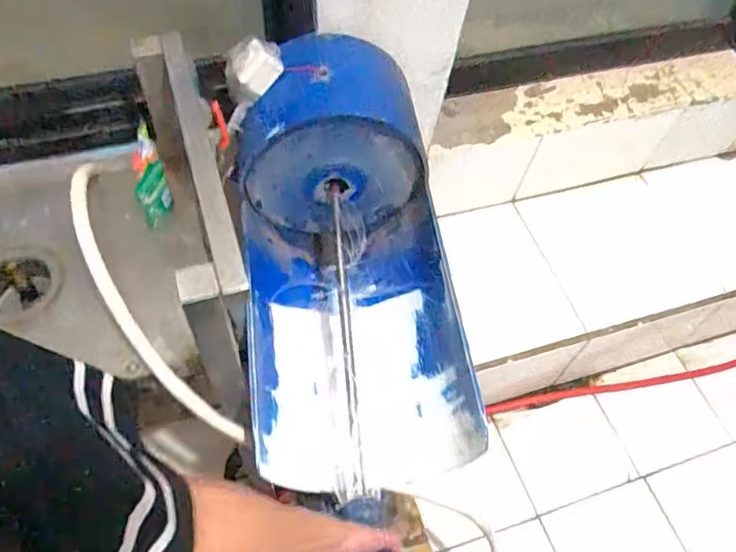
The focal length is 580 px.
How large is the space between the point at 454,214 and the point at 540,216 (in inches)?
9.81

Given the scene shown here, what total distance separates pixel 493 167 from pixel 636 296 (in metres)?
0.66

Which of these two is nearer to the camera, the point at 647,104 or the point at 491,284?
the point at 647,104

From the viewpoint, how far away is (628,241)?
1.69 meters

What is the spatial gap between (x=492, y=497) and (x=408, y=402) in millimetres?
673

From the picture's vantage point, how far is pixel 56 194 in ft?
3.07

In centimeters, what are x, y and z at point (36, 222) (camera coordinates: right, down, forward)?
(-55.2, -9.0, 94.1)

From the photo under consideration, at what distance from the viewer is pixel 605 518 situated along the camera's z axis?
4.667ft

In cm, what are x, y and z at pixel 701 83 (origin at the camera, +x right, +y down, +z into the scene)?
(83.1, -47.9, 146.9)

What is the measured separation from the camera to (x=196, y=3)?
2.834 ft

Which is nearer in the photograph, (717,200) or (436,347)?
(436,347)

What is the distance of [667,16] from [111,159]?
1.39 metres

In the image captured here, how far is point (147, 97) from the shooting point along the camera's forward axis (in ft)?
2.94

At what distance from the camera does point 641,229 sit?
1.72 meters

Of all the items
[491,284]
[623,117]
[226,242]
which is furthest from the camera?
[491,284]

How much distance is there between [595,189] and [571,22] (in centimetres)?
43.8

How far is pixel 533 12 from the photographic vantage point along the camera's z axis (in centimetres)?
148.1

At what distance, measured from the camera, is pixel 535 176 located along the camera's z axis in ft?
4.86

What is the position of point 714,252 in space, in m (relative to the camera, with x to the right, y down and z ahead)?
(1.026, -0.069, 1.751)

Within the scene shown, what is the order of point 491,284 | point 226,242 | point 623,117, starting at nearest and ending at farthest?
1. point 226,242
2. point 623,117
3. point 491,284

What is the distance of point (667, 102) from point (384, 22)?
835mm

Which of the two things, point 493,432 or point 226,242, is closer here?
point 226,242

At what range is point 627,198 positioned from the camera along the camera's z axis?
1.67m
